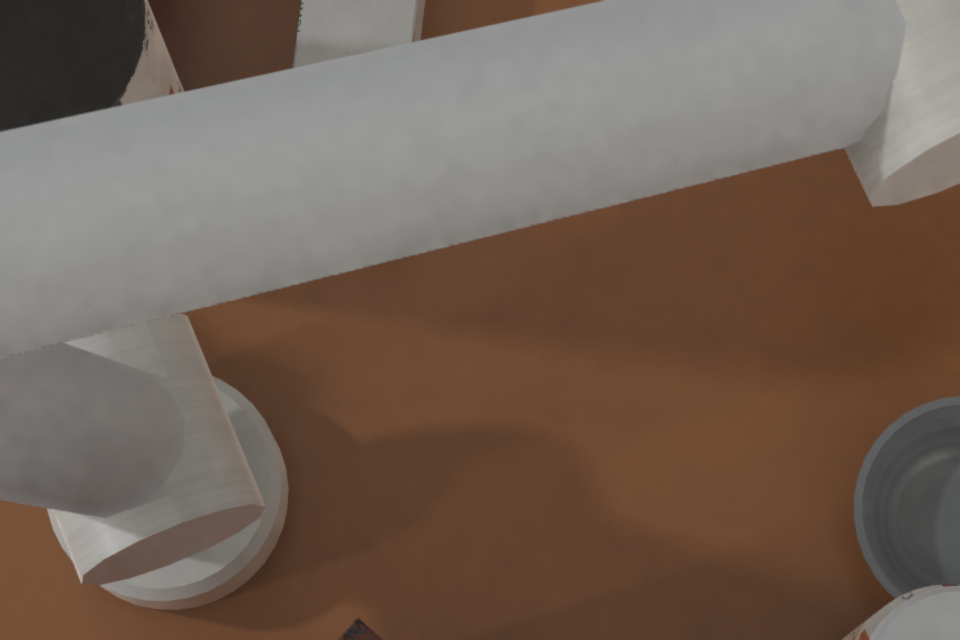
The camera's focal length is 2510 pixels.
Q: How far back from the lens is the spot at (254, 151)? Spell it out.
A: fifty-six centimetres
Q: Check which of the spot at (542, 122) and the spot at (122, 566) is farther from the camera.
A: the spot at (122, 566)
Q: How far are the spot at (82, 540) and the spot at (788, 170) from each other? Spell it out.
A: thirty-one centimetres
Q: camera to the spot at (82, 540) distance pls
Spell it out.
A: eighty centimetres
Q: Looking at this photo, what's the depth of the spot at (949, 506)? Spell it out.
A: ninety-two centimetres
Q: Let me know the depth of the spot at (202, 550). Spell it out.
A: eighty-five centimetres
Q: Give me the depth of the spot at (788, 170). Spell it out.
A: ninety-five centimetres
Q: Distance, the spot at (202, 550) to the spot at (542, 122)? Spell it out.
A: thirty-one centimetres
